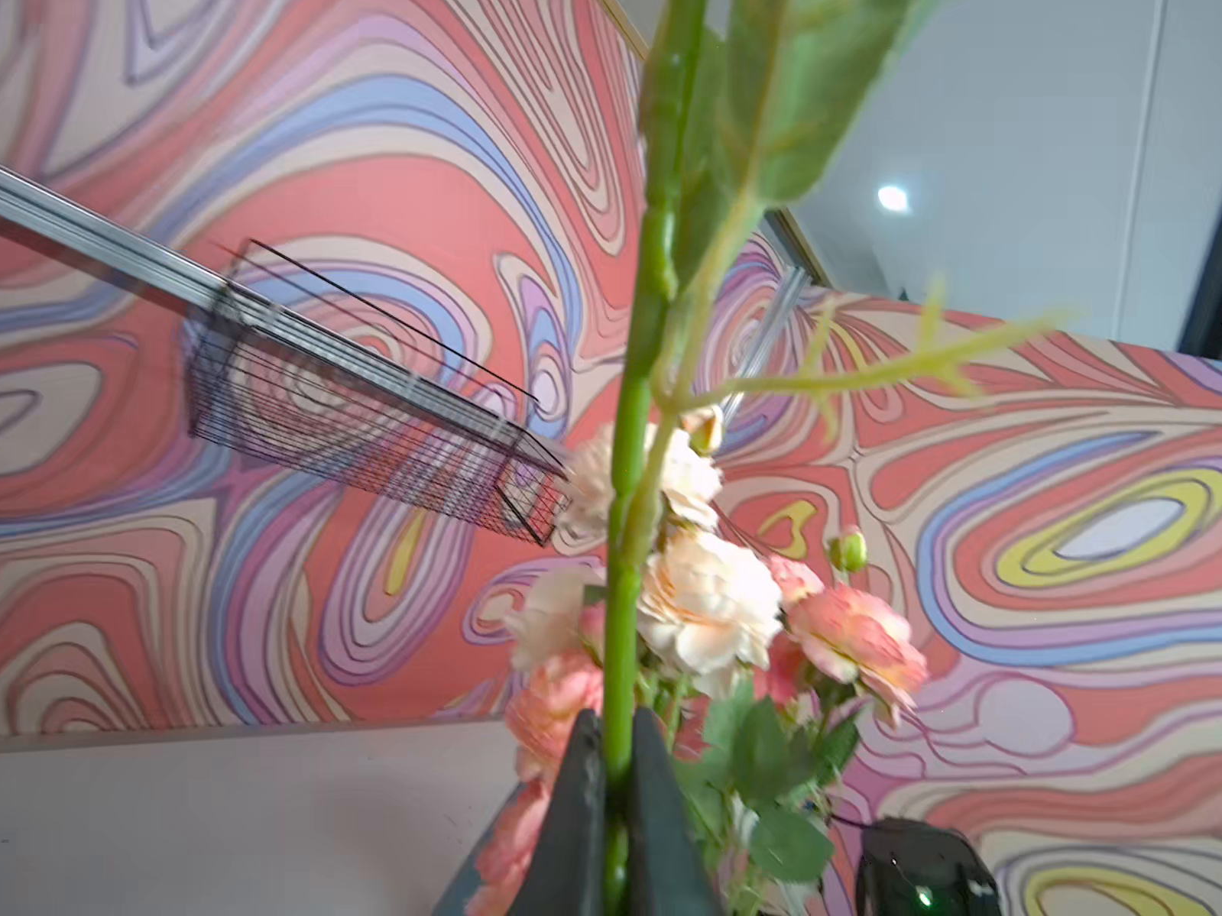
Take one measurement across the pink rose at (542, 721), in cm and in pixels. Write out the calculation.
True size: about 5.8 cm
Edges: (516, 762), (588, 654)
Apparent size = sqrt((588 - 516)^2 + (762 - 654)^2) = 130 px
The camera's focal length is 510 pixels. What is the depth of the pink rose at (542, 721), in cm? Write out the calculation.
Distance from the camera = focal length * true size / apparent size = 510 * 5.8 / 130 = 22.8 cm
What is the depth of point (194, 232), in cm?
47.1
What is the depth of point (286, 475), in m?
0.592
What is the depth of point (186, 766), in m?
0.549
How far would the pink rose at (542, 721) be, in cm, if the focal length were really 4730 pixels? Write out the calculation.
Distance from the camera = focal length * true size / apparent size = 4730 * 5.8 / 130 = 211.0 cm
